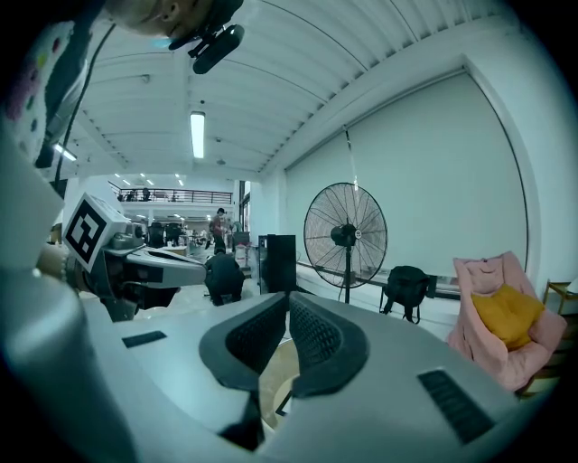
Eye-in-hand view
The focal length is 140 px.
* **farther target (pixel column 283, row 203, pixel column 332, row 146):** pixel column 283, row 203
* **lens-to-pixel column 298, row 162 distance:** 2.74 m
* **estimated depth of pixel column 296, row 137:** 2.26 m
* **3D distance between pixel column 289, row 243 and pixel column 298, row 162:** 1.89 m
* **pixel column 400, row 152 depth value:** 1.11 m
